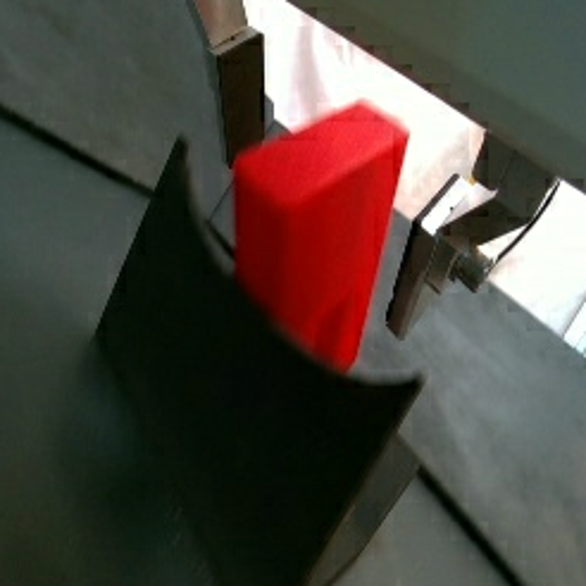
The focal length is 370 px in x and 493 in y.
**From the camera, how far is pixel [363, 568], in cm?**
16.5 cm

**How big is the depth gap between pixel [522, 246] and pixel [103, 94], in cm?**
14.2 cm

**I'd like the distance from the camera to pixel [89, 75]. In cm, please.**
33.8 cm

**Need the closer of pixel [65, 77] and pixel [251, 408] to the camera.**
Pixel [251, 408]

